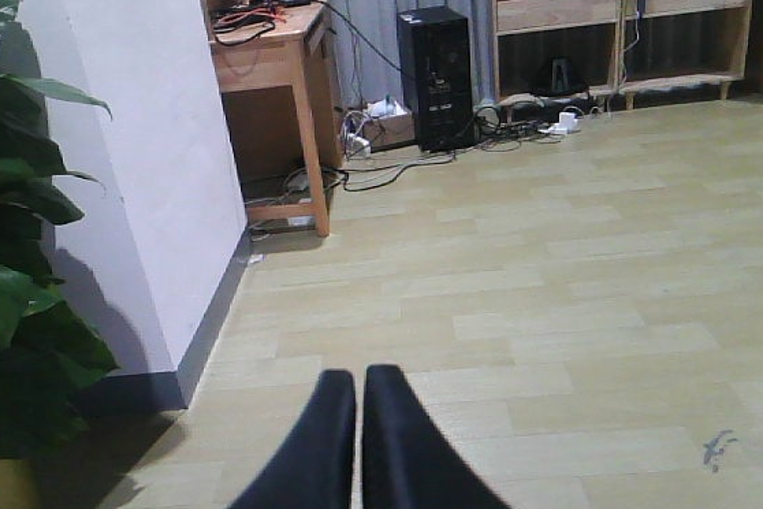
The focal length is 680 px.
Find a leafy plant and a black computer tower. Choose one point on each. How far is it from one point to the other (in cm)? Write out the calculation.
Leafy plant: pixel (8, 301), depth ≈ 86.1 cm
Black computer tower: pixel (434, 33), depth ≈ 294.2 cm
Gap across the image ≈ 125.1 cm
Depth gap = 294.2 - 86.1 = 208.1 cm
Distance = √(gap across the image² + depth gap²) = √(125.1² + 208.1²) = 242.8 cm
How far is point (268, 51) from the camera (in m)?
2.21
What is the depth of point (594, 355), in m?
1.39
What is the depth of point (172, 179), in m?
1.70
